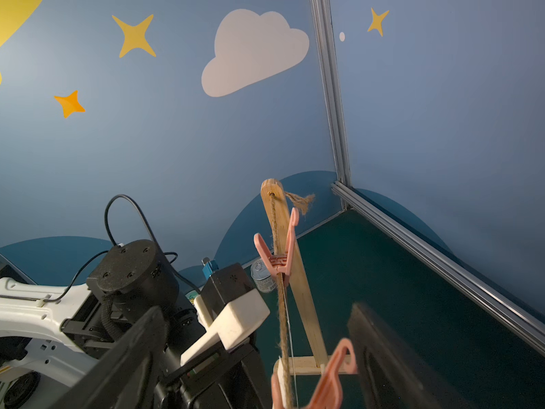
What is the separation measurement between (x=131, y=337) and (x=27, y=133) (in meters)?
0.66

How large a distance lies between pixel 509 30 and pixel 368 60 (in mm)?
249

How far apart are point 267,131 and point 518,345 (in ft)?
2.23

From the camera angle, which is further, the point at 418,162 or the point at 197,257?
the point at 197,257

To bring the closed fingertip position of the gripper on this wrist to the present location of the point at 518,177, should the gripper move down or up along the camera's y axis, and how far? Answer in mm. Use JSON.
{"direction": "up", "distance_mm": 84}

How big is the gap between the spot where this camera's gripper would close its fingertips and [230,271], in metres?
0.09

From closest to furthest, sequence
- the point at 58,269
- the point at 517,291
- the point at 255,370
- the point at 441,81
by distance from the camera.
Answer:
the point at 255,370 → the point at 441,81 → the point at 517,291 → the point at 58,269

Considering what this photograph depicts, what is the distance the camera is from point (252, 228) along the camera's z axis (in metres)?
0.79

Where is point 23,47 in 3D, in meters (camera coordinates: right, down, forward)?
(-0.497, -0.290, 0.393)

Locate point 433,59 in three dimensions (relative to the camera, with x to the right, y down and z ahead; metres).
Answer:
(0.275, -0.232, 0.407)

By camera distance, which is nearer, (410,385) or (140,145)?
(410,385)

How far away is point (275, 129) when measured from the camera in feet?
2.20

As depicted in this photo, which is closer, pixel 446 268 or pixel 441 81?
pixel 441 81

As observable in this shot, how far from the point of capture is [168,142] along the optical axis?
572 mm

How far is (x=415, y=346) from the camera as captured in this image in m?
0.53

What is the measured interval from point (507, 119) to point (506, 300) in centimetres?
30.6

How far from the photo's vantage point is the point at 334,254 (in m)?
0.75

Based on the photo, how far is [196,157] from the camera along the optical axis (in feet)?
2.02

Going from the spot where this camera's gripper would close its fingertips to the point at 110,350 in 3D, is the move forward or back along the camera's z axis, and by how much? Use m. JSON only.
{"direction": "back", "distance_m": 0.029}

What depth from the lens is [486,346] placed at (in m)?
0.50

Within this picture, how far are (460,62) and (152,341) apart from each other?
1.686 feet

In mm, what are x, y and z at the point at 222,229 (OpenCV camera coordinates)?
(-168, 74, 748)

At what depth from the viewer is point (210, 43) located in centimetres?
51.6

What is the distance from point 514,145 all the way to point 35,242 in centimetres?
101.9

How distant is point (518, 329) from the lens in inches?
17.87

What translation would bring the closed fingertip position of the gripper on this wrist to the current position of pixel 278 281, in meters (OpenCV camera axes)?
(0.012, 0.011, 0.089)

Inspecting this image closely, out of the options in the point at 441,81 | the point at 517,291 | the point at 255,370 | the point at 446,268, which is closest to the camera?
the point at 255,370
